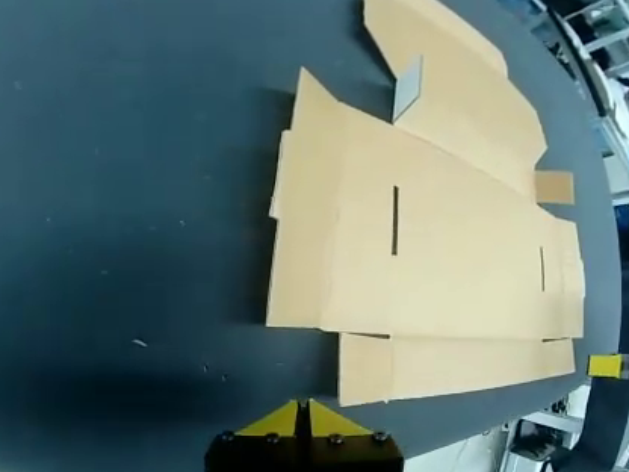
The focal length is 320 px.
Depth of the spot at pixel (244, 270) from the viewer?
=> 5.9 in
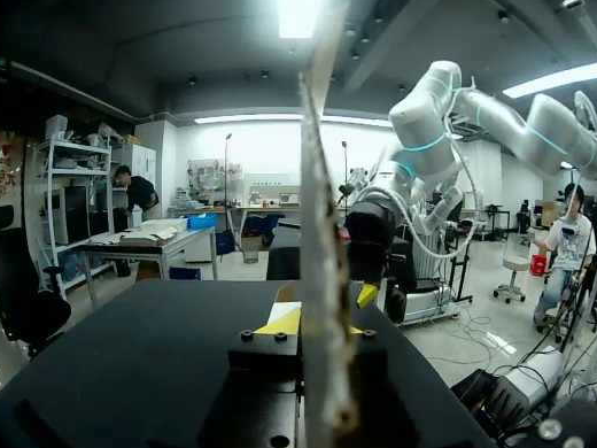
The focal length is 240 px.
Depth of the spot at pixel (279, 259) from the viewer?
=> 44.3 in
